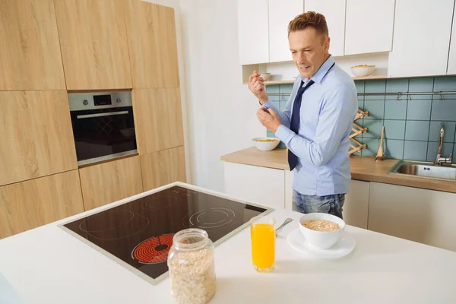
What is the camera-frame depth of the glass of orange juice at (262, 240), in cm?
88.5
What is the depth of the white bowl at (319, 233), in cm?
93.8
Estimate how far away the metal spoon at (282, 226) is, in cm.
116.9
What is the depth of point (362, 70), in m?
2.094
